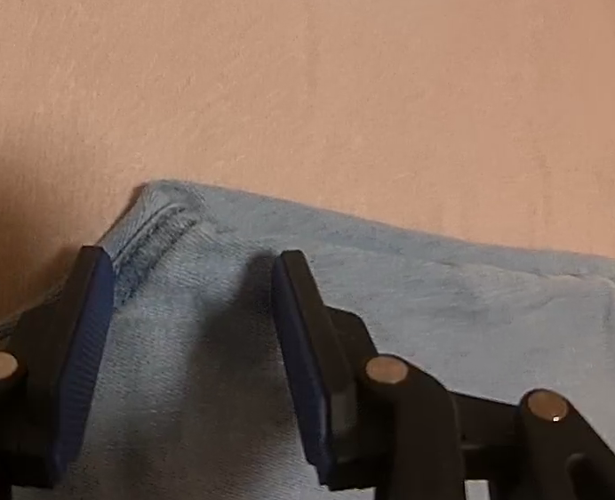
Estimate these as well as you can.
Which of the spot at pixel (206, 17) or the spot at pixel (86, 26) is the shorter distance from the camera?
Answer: the spot at pixel (86, 26)
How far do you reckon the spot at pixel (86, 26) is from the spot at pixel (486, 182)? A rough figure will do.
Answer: 0.15 m
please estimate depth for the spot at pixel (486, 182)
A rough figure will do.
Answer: 0.20 m
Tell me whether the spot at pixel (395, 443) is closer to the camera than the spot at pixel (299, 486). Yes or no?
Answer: yes
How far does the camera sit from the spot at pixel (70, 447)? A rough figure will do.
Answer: 0.07 m
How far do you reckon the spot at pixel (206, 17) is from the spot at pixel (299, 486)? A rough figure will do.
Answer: 0.13 m
